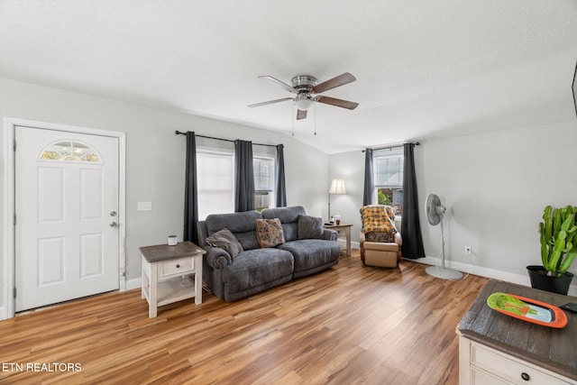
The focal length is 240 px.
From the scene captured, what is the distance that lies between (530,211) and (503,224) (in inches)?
14.1

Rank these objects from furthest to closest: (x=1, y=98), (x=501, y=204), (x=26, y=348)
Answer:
(x=501, y=204)
(x=1, y=98)
(x=26, y=348)

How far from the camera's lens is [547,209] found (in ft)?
9.96

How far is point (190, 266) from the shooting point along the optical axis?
275 cm

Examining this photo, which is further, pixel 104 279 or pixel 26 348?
pixel 104 279

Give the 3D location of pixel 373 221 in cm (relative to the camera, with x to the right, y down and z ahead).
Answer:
(160, 54, 441)

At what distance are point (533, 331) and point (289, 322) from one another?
6.10 feet

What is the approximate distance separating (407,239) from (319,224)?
166 cm

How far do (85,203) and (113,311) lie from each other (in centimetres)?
133

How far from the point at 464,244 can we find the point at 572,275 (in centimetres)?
119

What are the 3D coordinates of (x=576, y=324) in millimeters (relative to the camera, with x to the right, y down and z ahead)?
(1421, 649, 1163)

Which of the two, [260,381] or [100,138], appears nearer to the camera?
[260,381]

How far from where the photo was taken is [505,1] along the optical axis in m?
1.51

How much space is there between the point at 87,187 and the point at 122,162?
0.47m

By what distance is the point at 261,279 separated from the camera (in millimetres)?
3012

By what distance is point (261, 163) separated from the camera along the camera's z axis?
4578mm

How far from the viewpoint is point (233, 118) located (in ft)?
12.5

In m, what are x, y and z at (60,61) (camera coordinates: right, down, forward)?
(-2.08, -1.20, 2.16)

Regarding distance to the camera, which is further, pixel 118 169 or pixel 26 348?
pixel 118 169

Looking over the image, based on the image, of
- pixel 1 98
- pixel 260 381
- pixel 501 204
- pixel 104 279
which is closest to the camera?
pixel 260 381

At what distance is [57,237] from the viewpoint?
2.71m

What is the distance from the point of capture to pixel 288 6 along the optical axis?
5.06 feet

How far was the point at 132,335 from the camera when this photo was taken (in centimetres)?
218
